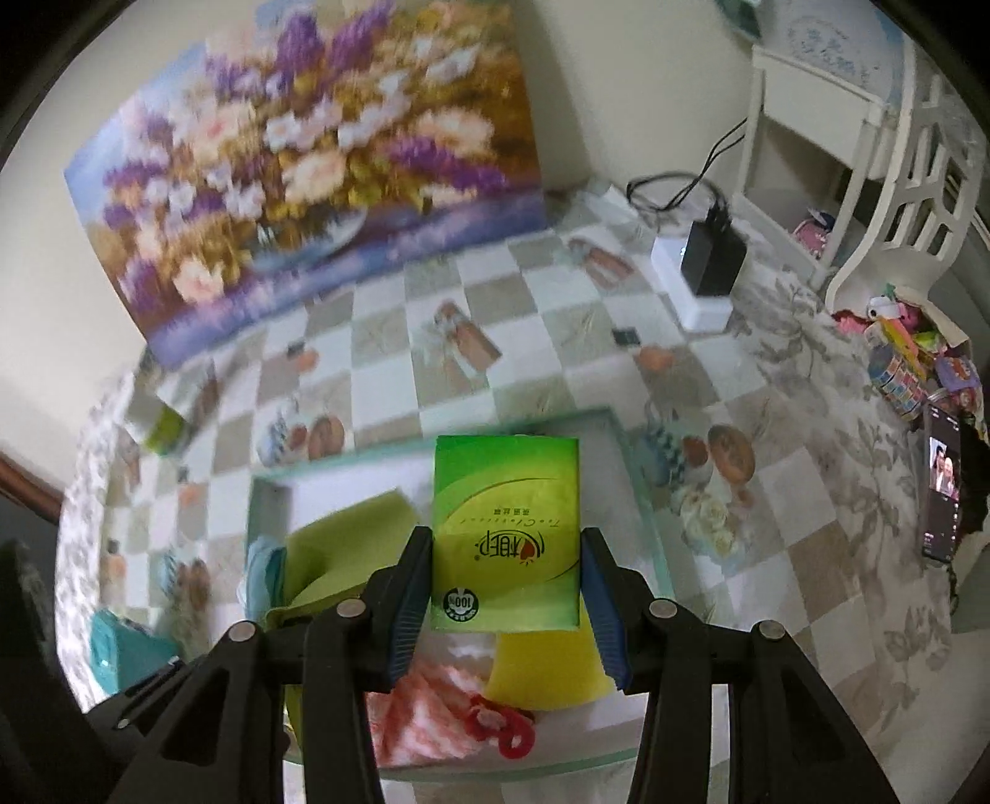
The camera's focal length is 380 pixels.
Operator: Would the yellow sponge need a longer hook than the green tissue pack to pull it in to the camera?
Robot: Yes
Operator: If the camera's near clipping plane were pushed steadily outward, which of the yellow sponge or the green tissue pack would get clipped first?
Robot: The green tissue pack
